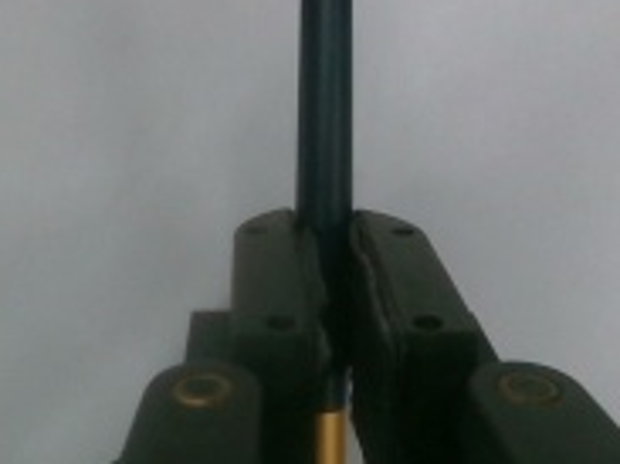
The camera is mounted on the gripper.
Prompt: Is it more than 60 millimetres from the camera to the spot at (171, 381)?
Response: yes

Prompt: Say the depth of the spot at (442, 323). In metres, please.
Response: 0.079 metres

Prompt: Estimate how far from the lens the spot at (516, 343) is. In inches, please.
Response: 5.6 inches

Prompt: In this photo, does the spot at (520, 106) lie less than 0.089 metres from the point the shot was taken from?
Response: no

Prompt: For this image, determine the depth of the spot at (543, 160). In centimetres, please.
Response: 14.6 centimetres

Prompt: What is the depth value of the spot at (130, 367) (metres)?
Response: 0.127 metres

